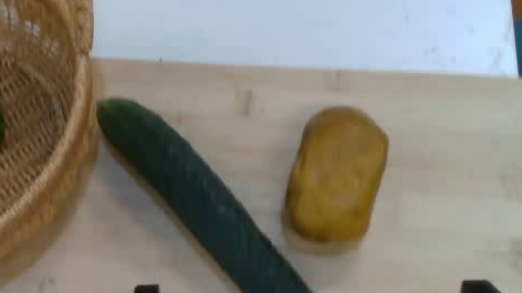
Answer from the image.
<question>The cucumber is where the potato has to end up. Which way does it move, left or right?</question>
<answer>left</answer>
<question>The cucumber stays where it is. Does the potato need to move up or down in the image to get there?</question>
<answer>down</answer>
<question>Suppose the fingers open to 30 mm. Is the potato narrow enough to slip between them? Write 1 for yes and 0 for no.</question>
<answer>0</answer>
